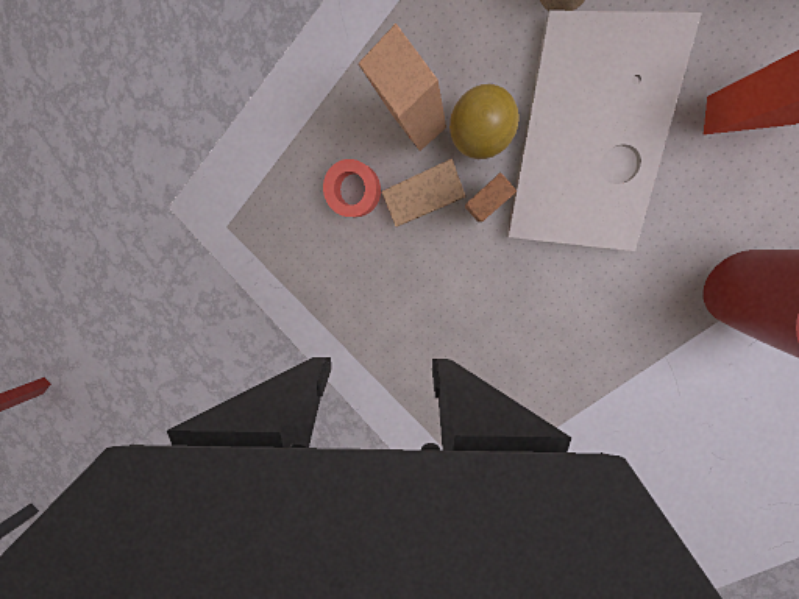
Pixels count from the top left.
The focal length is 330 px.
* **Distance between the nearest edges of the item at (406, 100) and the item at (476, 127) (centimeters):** 0.5
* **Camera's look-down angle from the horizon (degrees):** 73
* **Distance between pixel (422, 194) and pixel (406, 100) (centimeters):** 11.1
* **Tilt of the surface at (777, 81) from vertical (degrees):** 0
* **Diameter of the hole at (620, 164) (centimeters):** 3.2
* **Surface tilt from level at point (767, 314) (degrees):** 89
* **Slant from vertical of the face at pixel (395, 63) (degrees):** 90
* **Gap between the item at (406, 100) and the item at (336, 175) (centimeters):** 4.6
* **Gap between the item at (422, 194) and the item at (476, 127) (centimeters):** 1.0
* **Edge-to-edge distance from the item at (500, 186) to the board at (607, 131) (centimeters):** 0.7
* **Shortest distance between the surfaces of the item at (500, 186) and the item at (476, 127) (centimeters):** 1.8
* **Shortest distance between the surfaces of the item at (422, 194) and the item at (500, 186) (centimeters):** 0.7
